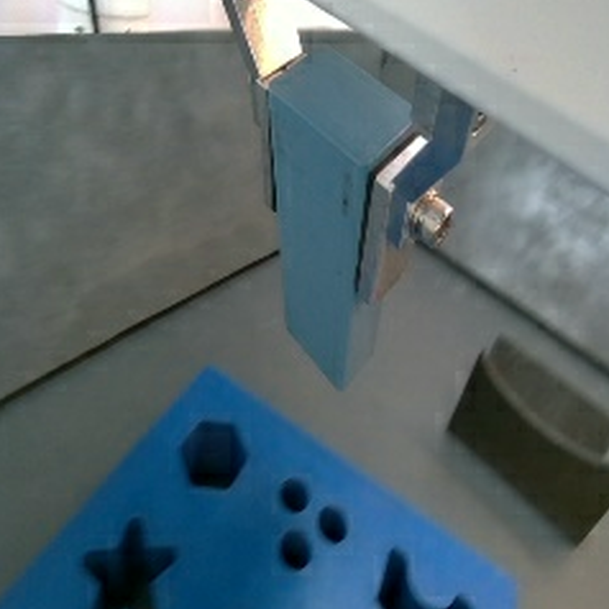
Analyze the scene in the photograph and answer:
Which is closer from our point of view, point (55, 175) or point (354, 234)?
point (354, 234)

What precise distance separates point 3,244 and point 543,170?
62.2 cm

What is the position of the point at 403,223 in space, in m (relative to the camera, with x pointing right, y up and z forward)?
(0.028, 0.017, 0.114)

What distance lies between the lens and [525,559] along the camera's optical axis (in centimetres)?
30.3

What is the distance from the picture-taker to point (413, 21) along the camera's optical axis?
0.254 ft

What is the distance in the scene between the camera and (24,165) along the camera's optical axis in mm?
326

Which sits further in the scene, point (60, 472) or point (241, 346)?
point (241, 346)

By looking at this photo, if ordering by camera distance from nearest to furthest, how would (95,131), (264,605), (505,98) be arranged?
(505,98) < (264,605) < (95,131)

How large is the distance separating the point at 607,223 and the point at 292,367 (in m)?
0.431

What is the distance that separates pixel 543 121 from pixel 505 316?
1.645 feet

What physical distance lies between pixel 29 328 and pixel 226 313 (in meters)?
0.172

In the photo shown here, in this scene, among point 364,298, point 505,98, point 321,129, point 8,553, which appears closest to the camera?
point 505,98

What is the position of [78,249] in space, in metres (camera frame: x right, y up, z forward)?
(-0.197, 0.036, 0.347)

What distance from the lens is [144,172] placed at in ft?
1.292

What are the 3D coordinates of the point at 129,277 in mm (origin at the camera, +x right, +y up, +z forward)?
(-164, 19, 374)

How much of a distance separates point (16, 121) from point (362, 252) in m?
0.336

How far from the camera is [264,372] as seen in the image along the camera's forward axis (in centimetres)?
37.7

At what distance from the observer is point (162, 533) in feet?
0.708

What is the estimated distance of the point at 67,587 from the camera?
19.1cm

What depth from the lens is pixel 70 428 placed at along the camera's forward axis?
302mm

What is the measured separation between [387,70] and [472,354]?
416 mm

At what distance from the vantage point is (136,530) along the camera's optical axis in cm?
22.1

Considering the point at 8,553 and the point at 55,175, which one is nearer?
the point at 8,553
